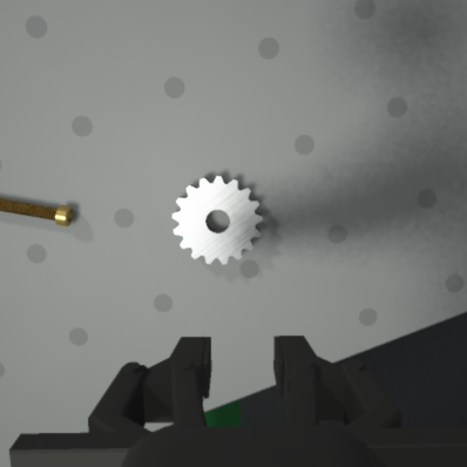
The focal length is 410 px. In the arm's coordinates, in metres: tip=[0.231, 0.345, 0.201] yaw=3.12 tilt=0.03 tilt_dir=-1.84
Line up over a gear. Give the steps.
Gear: pixel (209, 235)
Spot straight below the gripper: (237, 263)
Error right in the image ≈ -0.017 m
Error up in the image ≈ 0.022 m
Image right, in the arm's axes = (cos(yaw), sin(yaw)) = (cos(3.12), sin(3.12)) = (-1.000, 0.022)
Image up, in the arm's axes = (-sin(yaw), cos(yaw)) = (-0.022, -1.000)
Move = error right × image right + error up × image up = -0.017 × (-1.000, 0.022) + 0.022 × (-0.022, -1.000) = (0.017, -0.022) m
Goal = tip + move = (0.231, 0.345) + (0.017, -0.022) = (0.248, 0.323) m
Distance to move = √(0.017² + (-0.022)²) = 0.028 m
Already lined up (within 0.02 m)? 0.028 ≥ 0.02, so no
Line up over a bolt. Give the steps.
Bolt: pixel (27, 209)
Spot straight below the gripper: (237, 263)
Error right in the image ≈ -0.124 m
Error up in the image ≈ 0.037 m
Image right, in the arm's axes = (cos(yaw), sin(yaw)) = (cos(3.12), sin(3.12)) = (-1.000, 0.022)
Image up, in the arm's axes = (-sin(yaw), cos(yaw)) = (-0.022, -1.000)
Move = error right × image right + error up × image up = -0.124 × (-1.000, 0.022) + 0.037 × (-0.022, -1.000) = (0.123, -0.040) m
Goal = tip + move = (0.231, 0.345) + (0.123, -0.040) = (0.354, 0.305) m
Distance to move = √(0.123² + (-0.040)²) = 0.129 m
Already lined up (within 0.02 m)? 0.129 ≥ 0.02, so no
